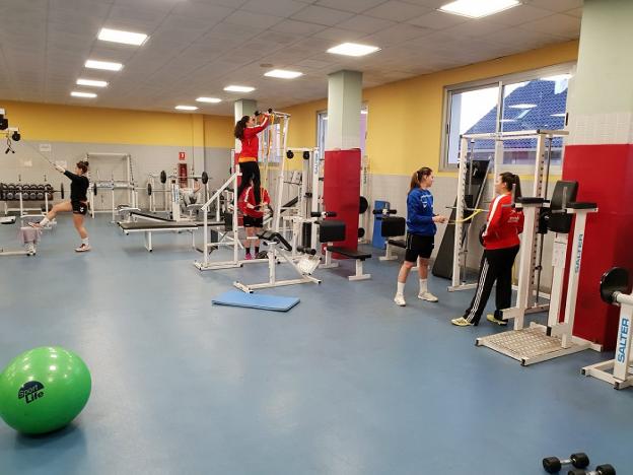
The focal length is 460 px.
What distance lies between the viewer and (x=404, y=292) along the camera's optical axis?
537 cm

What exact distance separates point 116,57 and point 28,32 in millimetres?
1327

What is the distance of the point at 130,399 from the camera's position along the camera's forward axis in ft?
9.07

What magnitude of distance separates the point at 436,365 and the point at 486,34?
3.72 meters

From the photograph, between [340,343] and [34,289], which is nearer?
[340,343]

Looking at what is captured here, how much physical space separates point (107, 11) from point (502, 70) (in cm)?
480

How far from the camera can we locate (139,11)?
15.3ft

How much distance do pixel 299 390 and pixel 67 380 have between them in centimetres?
133

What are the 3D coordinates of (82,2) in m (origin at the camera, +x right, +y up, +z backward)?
(-2.24, 2.25, -4.40)

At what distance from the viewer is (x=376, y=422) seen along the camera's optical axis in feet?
8.48

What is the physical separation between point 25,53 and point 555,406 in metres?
7.56

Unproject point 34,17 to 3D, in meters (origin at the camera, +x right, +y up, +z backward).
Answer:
(-2.97, 2.31, -4.85)

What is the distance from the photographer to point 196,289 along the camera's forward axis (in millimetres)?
5223

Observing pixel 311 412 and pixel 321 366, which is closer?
pixel 311 412

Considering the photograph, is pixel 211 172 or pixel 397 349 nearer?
pixel 397 349

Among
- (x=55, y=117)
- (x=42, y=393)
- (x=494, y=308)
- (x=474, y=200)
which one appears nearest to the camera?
(x=42, y=393)

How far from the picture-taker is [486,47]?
558cm

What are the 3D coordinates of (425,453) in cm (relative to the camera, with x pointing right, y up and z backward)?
(55, -108, -231)

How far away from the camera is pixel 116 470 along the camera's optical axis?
2.12 meters

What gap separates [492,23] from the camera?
15.4ft

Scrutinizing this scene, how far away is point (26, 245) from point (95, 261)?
1.29 metres

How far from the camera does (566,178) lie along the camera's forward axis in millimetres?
3883

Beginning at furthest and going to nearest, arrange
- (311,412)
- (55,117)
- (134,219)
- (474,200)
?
(55,117), (134,219), (474,200), (311,412)
